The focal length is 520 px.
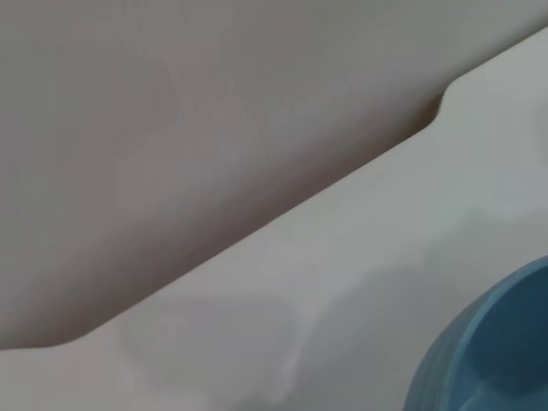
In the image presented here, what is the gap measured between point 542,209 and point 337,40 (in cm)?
19.2

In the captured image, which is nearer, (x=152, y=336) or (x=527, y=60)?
(x=152, y=336)

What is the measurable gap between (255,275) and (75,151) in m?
0.144

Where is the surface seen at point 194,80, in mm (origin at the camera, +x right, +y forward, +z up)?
(-38, 270, 66)

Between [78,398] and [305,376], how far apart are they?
130 millimetres

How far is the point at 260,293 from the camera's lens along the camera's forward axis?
0.337 metres

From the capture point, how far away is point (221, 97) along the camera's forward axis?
0.957 feet

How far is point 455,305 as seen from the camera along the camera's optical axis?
333mm

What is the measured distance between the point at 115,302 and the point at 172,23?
0.686ft

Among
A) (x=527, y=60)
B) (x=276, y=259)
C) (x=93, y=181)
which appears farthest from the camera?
(x=527, y=60)

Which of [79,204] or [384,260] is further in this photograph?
[384,260]

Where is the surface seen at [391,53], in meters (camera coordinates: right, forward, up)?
(0.088, 0.375, 0.110)

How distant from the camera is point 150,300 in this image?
33.4 centimetres

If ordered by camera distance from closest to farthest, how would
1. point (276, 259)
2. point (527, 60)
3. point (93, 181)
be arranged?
point (93, 181)
point (276, 259)
point (527, 60)

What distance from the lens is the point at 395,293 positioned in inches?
13.30

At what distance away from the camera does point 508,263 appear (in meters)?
0.351

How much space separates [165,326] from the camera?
0.324m

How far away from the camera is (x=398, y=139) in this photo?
47.8 cm

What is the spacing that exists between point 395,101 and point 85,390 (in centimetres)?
30.9

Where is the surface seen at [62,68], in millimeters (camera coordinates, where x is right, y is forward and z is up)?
(-85, 219, 58)

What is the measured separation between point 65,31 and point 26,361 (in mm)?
201

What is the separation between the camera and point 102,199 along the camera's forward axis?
0.951 feet
